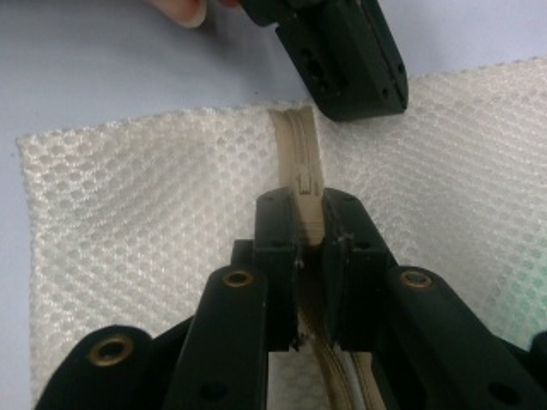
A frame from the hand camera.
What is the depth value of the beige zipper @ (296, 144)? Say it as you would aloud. eleven centimetres
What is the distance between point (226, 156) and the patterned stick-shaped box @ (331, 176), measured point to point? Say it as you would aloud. not visible
